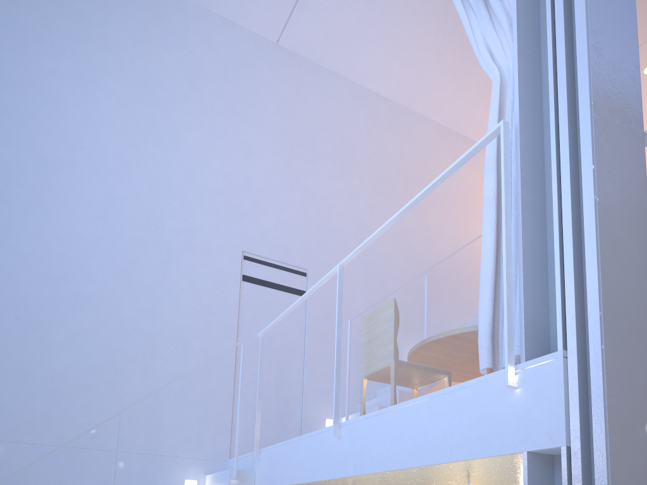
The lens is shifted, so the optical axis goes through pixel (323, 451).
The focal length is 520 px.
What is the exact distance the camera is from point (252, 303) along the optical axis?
264 centimetres

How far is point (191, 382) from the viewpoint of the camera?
244 centimetres

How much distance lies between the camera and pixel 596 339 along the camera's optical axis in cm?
82

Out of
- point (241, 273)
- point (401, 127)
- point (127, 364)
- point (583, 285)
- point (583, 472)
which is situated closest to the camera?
point (583, 472)

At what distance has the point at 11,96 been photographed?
2.21 m

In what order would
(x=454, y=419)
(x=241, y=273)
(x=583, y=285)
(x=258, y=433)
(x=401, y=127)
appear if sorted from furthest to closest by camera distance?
(x=401, y=127) → (x=241, y=273) → (x=258, y=433) → (x=454, y=419) → (x=583, y=285)

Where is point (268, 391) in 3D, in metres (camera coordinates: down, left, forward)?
(-0.30, 0.28, 2.62)

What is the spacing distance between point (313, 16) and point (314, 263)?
4.14 ft

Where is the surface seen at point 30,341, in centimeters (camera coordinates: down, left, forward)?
(-45, 121, 214)

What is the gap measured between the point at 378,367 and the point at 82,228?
1.56 m

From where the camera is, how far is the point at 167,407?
237cm

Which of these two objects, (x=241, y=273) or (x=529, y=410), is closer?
(x=529, y=410)

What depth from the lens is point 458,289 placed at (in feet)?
10.9

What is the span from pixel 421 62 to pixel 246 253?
1570 millimetres

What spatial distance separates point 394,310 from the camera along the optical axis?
1.62 metres

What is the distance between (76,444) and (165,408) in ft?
1.31

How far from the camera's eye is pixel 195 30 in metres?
2.66

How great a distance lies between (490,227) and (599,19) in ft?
1.27

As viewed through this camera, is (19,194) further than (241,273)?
No

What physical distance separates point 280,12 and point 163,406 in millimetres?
2169

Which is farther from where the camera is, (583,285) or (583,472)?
(583,285)

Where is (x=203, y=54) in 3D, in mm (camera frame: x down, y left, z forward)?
(-2033, 613, 2663)

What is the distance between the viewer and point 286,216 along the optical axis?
278 centimetres
